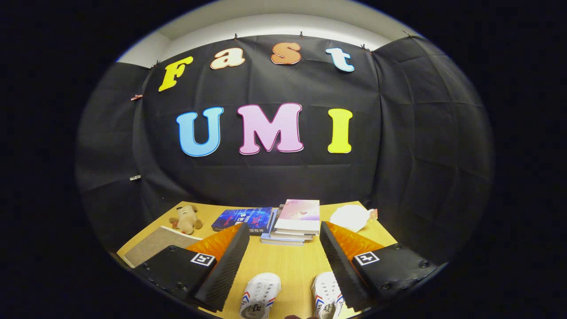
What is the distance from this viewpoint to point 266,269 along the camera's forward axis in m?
0.34

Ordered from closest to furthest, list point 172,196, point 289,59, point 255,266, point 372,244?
1. point 372,244
2. point 255,266
3. point 289,59
4. point 172,196

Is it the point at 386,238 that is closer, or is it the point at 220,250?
the point at 220,250

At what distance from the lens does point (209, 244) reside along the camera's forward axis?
8.8cm

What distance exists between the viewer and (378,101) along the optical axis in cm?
79.9

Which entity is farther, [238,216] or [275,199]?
[275,199]

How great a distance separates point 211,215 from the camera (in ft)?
2.20

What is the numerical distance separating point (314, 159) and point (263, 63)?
774 millimetres

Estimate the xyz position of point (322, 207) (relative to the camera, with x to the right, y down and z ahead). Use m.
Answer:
(0.200, 0.270, 0.771)

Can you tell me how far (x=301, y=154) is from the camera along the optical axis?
2.740 feet

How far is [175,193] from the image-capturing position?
84.0cm

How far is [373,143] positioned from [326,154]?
1.207 ft

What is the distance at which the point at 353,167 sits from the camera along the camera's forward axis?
0.89m

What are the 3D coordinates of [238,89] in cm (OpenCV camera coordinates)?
(-29.1, -51.8, 71.8)

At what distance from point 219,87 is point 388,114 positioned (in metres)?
1.14

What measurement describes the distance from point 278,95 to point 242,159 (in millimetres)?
474

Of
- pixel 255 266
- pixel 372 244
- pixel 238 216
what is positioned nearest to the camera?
pixel 372 244

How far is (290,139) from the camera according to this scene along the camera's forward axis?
2.656 ft

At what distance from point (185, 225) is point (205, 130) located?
2.048 feet

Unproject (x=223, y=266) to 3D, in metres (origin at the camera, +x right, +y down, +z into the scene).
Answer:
(-0.040, 0.073, 0.062)

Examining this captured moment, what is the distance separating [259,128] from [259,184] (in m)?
0.37

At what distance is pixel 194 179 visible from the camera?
825 mm
